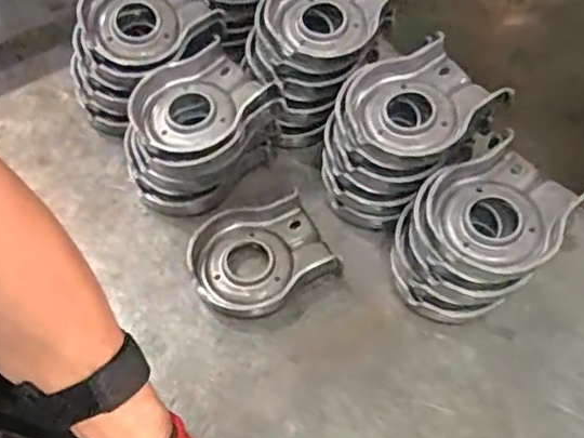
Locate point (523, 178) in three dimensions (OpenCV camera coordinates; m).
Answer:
(0.194, -0.033, 0.536)

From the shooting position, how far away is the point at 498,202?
517 millimetres

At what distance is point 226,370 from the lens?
51.0 centimetres

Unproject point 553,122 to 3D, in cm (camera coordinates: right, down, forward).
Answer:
(79.0, -29.0, 194.9)

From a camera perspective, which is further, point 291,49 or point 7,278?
point 291,49

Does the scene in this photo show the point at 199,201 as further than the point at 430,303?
Yes

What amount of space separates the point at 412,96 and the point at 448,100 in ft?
0.101

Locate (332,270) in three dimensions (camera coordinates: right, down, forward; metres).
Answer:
(0.035, 0.045, 0.547)

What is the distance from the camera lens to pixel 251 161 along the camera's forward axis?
61.0cm

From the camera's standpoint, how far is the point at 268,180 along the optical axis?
2.063ft

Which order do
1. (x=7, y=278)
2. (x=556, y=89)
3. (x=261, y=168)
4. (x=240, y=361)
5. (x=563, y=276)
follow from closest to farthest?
(x=7, y=278)
(x=240, y=361)
(x=563, y=276)
(x=261, y=168)
(x=556, y=89)

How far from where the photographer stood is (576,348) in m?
0.536

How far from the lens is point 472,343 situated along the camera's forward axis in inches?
21.02

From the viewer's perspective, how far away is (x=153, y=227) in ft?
1.933

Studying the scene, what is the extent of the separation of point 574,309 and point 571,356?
0.044m

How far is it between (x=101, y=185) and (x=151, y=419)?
1.082 ft

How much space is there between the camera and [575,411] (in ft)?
1.666

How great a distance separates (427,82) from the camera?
0.575m

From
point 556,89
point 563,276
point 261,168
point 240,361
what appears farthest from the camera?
point 556,89

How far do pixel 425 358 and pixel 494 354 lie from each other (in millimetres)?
59

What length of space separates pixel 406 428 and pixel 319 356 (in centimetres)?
8.8

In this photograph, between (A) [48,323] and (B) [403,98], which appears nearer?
(A) [48,323]

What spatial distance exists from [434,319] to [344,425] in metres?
0.123
